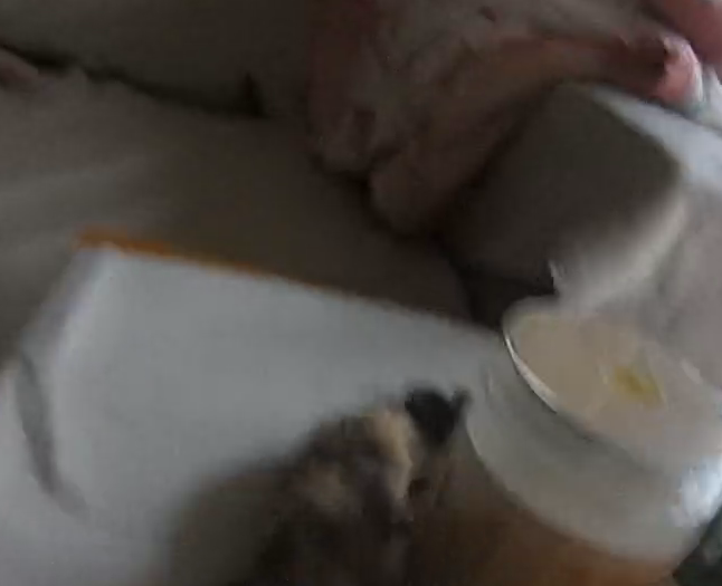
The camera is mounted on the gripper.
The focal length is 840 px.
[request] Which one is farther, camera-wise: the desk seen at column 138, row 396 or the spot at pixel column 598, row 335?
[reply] desk seen at column 138, row 396
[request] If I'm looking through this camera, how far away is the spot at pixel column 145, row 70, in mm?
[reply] 907
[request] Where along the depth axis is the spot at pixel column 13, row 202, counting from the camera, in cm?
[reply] 54.3
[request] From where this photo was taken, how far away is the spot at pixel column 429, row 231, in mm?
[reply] 735
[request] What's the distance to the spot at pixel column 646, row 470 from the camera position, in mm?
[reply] 179
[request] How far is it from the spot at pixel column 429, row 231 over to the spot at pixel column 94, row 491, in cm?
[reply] 52.3
